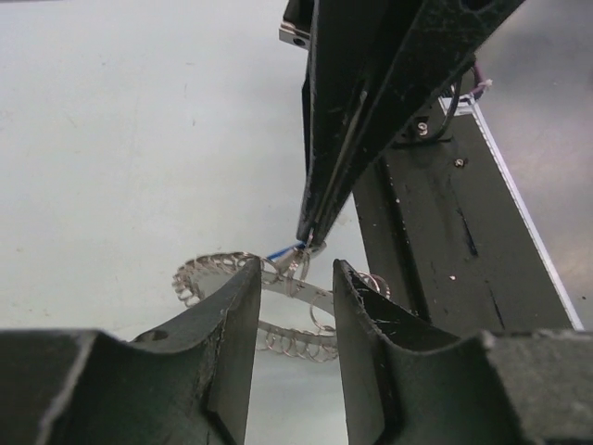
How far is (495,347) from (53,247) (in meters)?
0.395

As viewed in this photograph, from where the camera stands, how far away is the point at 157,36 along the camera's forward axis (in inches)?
19.11

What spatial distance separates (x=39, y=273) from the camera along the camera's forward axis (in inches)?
12.86

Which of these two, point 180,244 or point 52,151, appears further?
point 52,151

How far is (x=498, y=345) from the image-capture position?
0.034 meters

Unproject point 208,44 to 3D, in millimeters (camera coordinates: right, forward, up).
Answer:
(-121, 478, 240)

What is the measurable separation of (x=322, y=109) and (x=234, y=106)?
0.330 meters

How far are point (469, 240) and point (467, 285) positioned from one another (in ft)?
0.149

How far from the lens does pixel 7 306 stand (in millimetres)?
313

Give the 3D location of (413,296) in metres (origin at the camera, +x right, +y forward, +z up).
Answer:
(0.104, 0.328, -0.064)

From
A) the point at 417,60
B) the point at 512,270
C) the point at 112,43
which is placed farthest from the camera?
the point at 112,43

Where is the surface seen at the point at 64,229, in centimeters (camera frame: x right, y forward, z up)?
(-22.8, 34.8, -0.4)

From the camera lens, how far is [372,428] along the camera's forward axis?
77mm

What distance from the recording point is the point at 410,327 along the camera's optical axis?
8.0cm

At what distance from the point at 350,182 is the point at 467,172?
0.288 m

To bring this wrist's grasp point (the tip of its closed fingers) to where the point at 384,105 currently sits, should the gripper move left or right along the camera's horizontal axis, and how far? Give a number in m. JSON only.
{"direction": "right", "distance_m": 0.029}

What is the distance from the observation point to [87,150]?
0.393 m

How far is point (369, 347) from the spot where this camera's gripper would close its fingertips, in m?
0.079

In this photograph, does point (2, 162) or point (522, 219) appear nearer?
point (522, 219)

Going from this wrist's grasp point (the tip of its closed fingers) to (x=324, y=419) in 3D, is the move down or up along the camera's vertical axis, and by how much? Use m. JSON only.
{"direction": "down", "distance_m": 0.130}

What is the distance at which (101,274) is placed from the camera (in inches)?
12.85

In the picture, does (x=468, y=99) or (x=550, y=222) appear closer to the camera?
(x=550, y=222)

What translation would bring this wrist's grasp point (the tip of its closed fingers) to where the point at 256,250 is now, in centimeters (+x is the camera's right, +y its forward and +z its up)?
(-3.9, 19.0, -0.6)

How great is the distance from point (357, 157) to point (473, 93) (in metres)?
0.382

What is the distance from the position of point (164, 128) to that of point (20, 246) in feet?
0.604

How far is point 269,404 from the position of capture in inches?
10.93

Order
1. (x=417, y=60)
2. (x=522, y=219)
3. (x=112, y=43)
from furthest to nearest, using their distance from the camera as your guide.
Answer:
(x=112, y=43) > (x=522, y=219) > (x=417, y=60)
